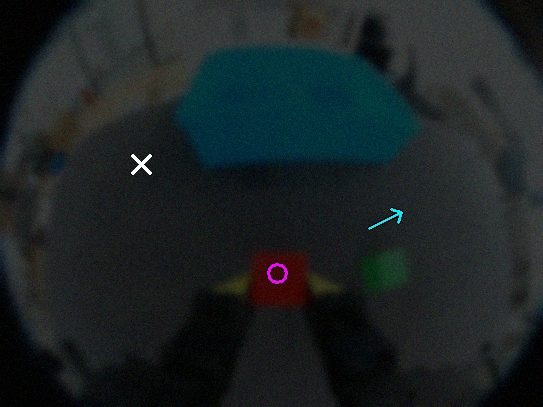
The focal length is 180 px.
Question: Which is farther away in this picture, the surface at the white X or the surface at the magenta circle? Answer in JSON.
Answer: {"estimate": "surface at the white X"}

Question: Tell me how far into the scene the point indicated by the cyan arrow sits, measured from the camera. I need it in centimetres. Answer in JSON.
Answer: {"estimate_cm": 17.0}

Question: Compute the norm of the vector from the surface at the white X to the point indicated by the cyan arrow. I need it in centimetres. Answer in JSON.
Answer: {"estimate_cm": 31.4}

